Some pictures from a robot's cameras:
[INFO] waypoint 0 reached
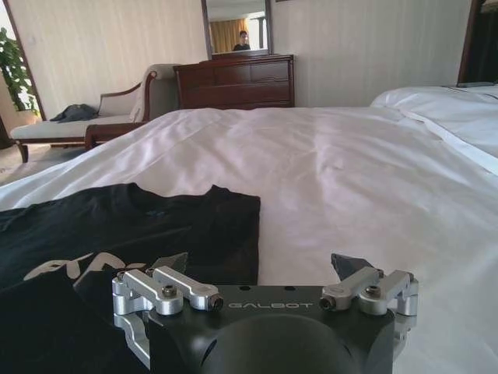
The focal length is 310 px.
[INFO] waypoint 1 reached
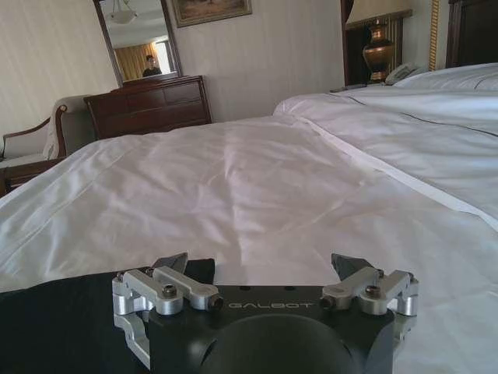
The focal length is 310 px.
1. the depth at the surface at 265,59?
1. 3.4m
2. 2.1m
1.
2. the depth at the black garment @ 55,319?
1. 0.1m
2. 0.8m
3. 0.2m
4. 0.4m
4.
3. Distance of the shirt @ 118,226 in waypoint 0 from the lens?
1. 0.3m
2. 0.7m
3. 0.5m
3.
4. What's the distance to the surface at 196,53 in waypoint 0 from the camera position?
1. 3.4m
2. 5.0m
1.
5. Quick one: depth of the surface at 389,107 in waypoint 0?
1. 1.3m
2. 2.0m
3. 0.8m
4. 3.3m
1.
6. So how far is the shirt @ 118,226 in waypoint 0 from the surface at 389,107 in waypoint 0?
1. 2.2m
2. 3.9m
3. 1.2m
3.
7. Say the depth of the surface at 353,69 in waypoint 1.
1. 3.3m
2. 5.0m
1.
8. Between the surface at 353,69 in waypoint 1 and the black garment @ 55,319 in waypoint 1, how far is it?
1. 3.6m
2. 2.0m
1.
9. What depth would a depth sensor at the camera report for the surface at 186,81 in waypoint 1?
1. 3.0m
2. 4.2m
1.
